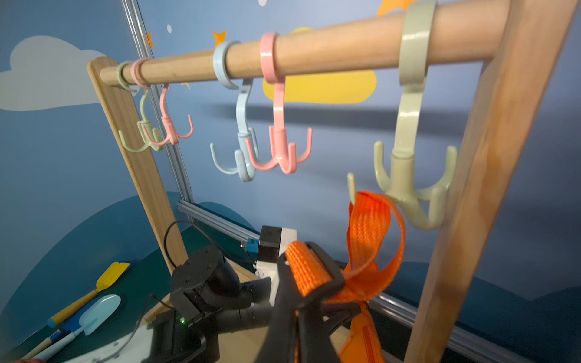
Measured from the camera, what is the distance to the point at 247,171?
21.7 centimetres

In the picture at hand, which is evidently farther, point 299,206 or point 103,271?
point 103,271

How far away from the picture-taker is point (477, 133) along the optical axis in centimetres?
11.0

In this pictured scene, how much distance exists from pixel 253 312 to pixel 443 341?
8.49 inches

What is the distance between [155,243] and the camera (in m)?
0.81

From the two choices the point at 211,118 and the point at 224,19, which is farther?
the point at 211,118

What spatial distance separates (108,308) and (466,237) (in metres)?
0.83

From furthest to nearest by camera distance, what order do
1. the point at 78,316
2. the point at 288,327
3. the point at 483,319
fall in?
the point at 78,316 > the point at 483,319 > the point at 288,327

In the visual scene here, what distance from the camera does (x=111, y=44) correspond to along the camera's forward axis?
2.038ft

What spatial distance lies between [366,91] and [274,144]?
0.26 m

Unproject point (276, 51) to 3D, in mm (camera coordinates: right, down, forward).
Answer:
(-11, -85, 154)

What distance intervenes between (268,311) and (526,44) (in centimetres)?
32.7

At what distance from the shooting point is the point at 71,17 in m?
0.55

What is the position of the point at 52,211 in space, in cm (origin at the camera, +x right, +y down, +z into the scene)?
(-68.3, 10.6, 58.4)

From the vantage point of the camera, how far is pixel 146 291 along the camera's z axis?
24.66 inches

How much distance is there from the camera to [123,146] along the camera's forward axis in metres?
0.39

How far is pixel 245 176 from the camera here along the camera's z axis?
0.22 meters

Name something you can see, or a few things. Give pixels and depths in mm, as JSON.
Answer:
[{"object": "green hook", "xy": [405, 175], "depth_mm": 139}]
